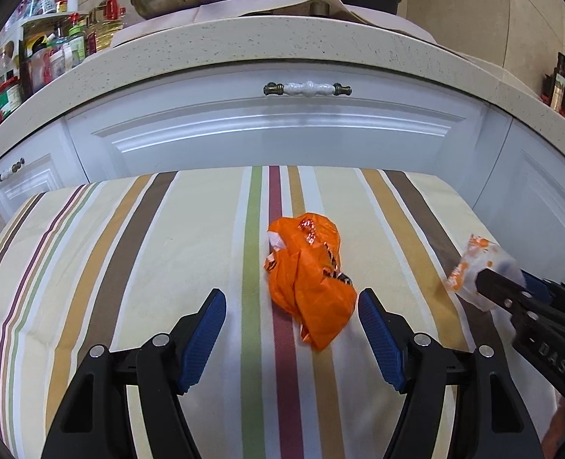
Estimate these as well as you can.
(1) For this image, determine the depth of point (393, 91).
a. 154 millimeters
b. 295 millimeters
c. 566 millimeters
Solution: b. 295 millimeters
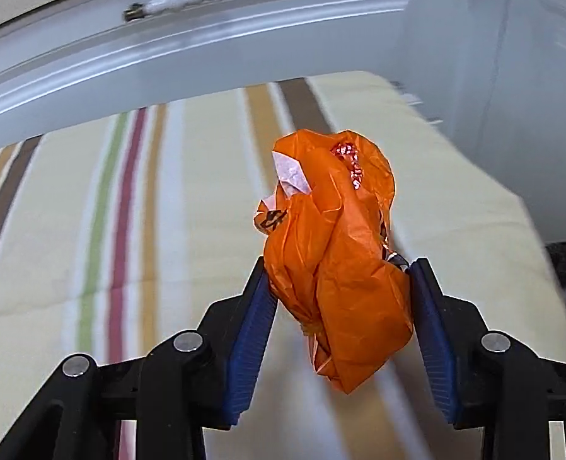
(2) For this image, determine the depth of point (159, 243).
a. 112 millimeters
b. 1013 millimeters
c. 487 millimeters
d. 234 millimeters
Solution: d. 234 millimeters
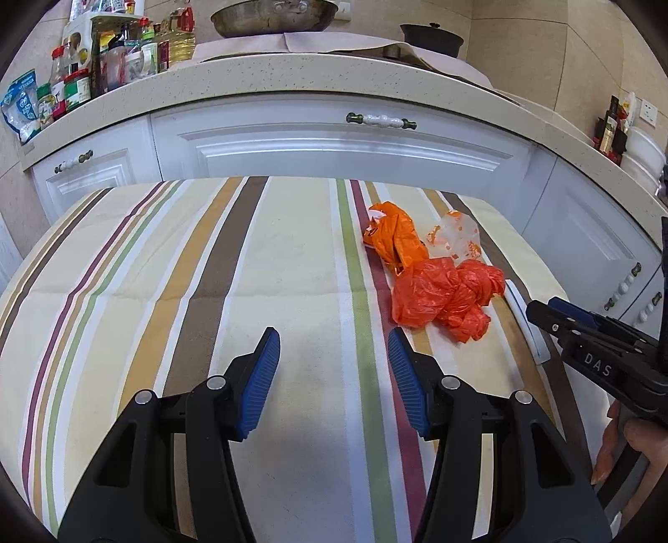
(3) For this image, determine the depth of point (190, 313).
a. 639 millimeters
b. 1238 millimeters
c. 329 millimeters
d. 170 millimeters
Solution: d. 170 millimeters
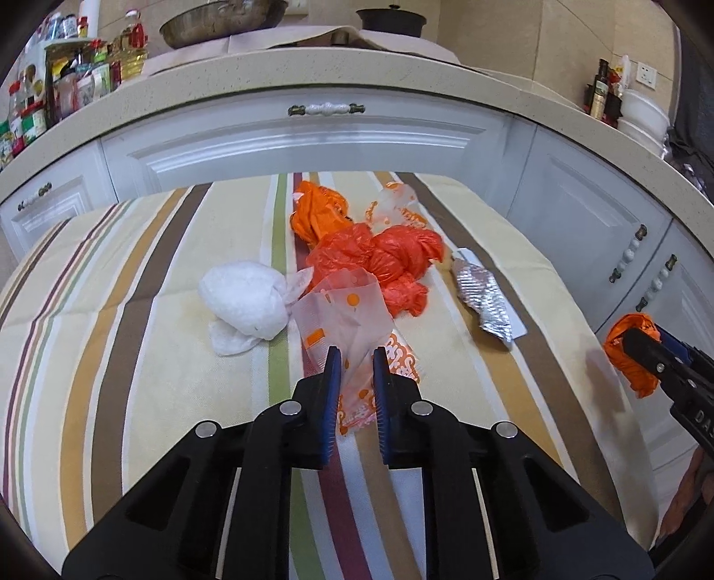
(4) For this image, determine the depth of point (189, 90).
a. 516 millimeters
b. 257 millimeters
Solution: b. 257 millimeters
